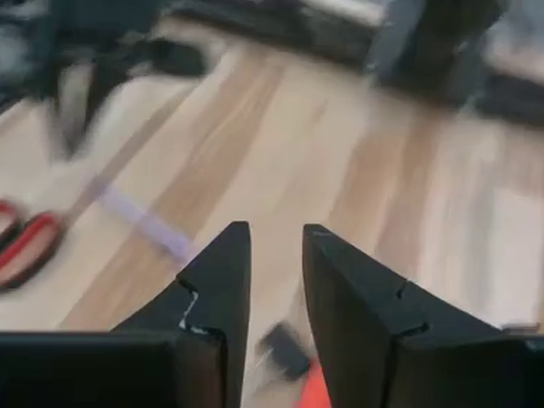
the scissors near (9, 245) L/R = left
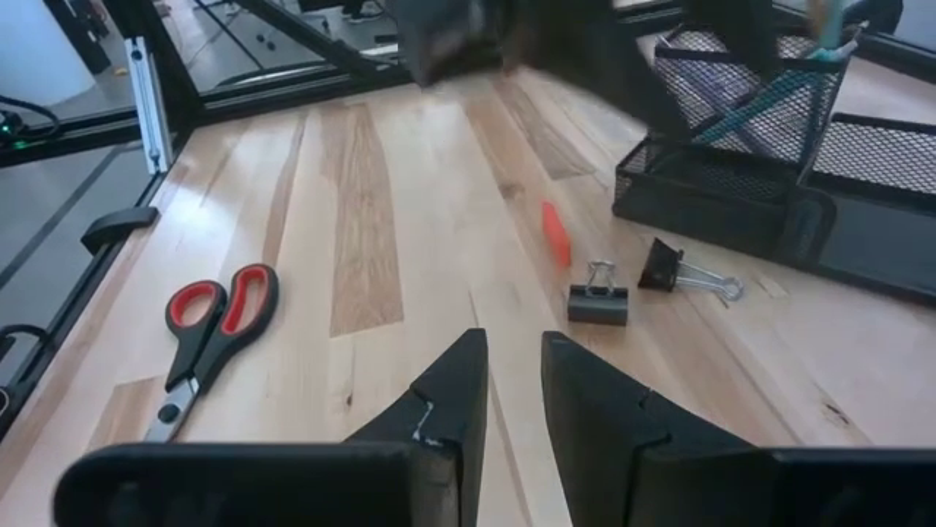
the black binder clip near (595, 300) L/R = right
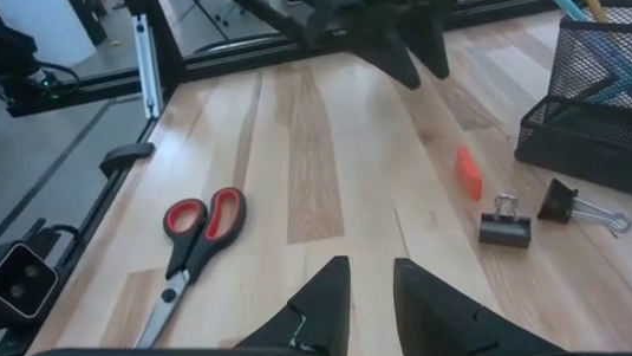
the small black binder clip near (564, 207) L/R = right
